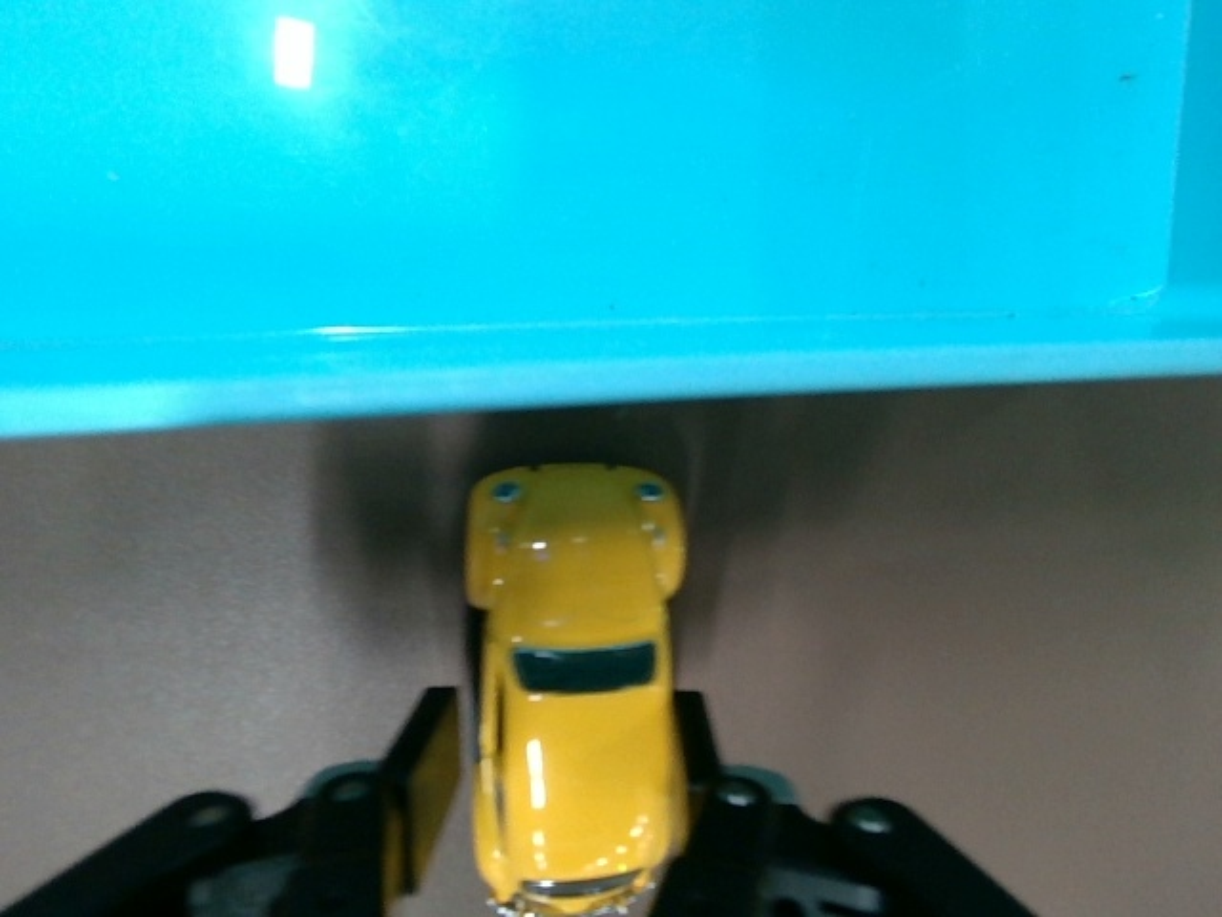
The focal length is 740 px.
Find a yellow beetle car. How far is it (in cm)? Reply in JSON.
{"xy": [575, 545], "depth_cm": 14.4}
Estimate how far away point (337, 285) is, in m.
0.157
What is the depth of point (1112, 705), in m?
0.210
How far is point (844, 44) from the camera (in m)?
0.169
